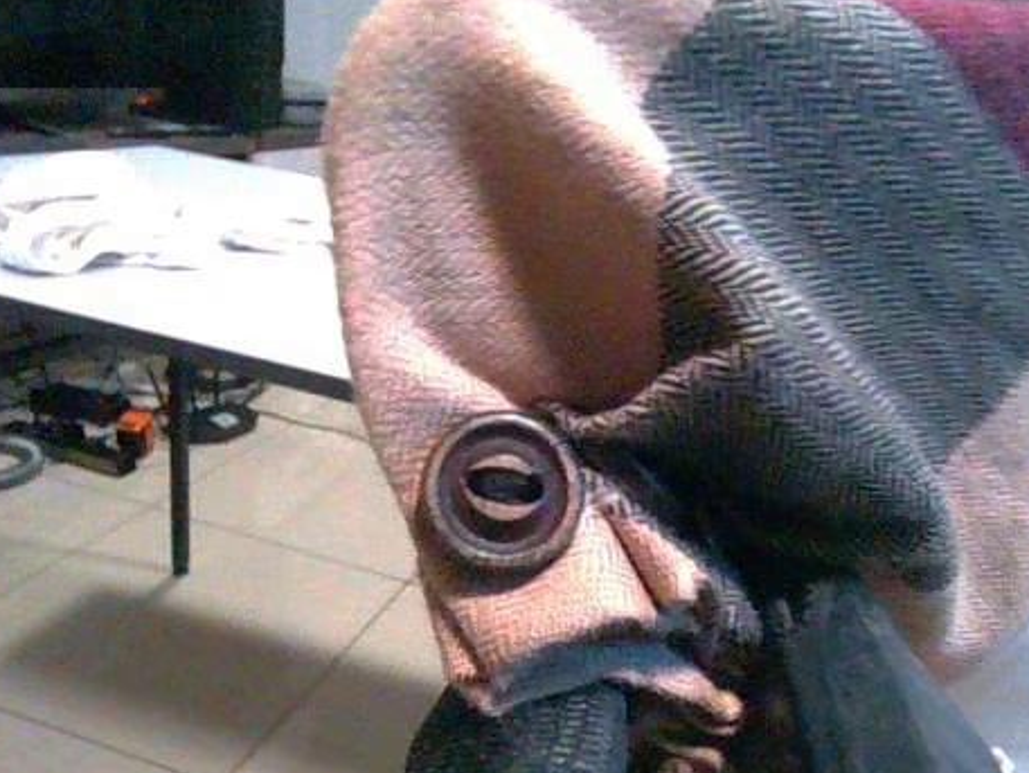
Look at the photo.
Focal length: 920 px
Q1. From this photo, how wide is the brown button seen at column 503, row 478?
A1. About 0.012 m, judging by the image.

Q2. What is the depth value of the brown button seen at column 503, row 478?
A2. Maybe 0.070 m.

